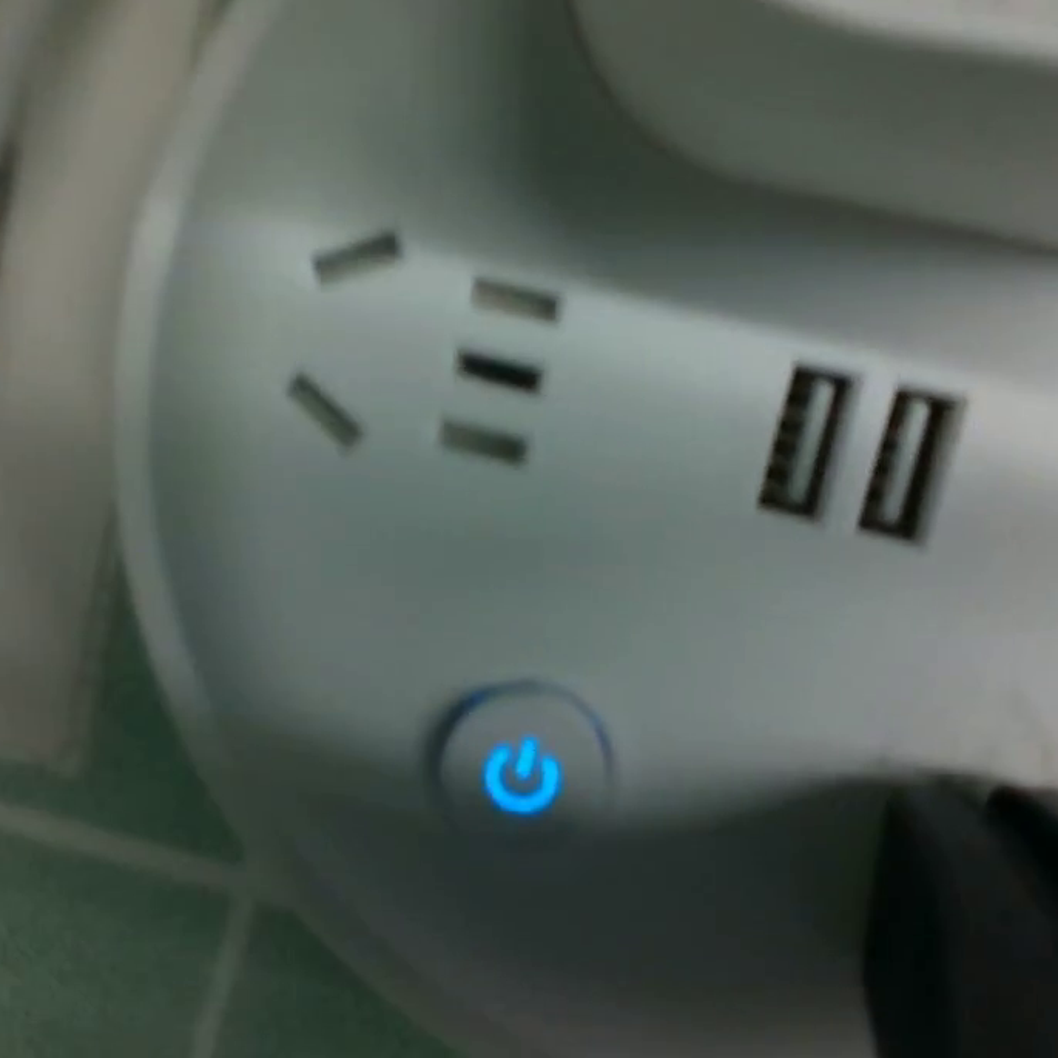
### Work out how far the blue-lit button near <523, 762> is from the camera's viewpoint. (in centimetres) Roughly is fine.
13 cm

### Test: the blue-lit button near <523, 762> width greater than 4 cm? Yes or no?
no

